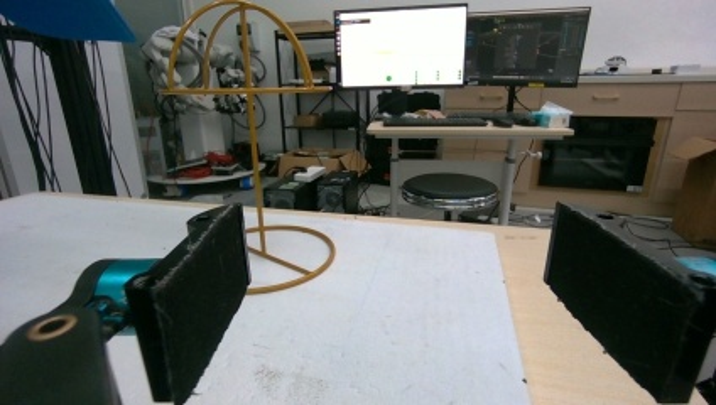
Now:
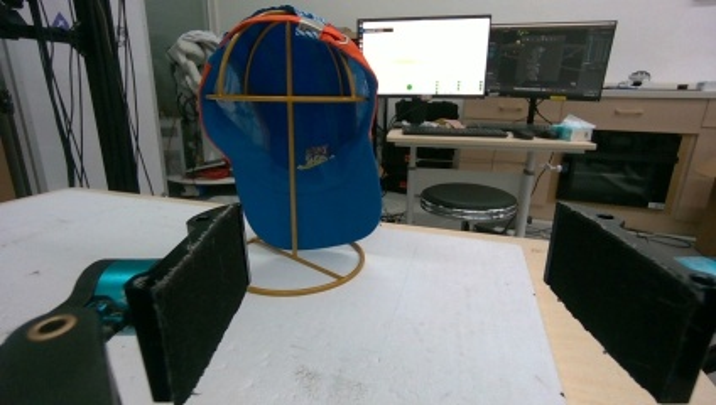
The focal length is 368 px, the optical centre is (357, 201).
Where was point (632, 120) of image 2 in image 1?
[609, 105]
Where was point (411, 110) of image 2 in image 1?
[391, 102]
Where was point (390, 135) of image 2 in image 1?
[371, 127]
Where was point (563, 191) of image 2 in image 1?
[544, 178]
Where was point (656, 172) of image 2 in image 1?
[633, 156]
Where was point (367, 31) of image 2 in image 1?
[344, 22]
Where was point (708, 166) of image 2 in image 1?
[682, 148]
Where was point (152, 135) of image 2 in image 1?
[128, 135]
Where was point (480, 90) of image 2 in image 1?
[459, 79]
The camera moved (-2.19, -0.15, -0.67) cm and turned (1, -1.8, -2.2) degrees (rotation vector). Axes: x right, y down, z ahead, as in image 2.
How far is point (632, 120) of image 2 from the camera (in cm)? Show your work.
Same point in image 1: (609, 105)
Lens distortion: small
With the camera's turn undone = (609, 105) rotated by (-1, 1.8, 2.2) degrees = (629, 120)
Shift in x = 629 - 632 = -3 px, too small to triangulate
Depth ≈ 211.8 cm
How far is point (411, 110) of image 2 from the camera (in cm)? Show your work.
Same point in image 1: (391, 102)
Lens distortion: small
With the camera's turn undone = (391, 102) rotated by (-1, 1.8, 2.2) degrees = (406, 110)
Shift in x = 406 - 411 = -5 px, too small to triangulate
Depth ≈ 187.3 cm
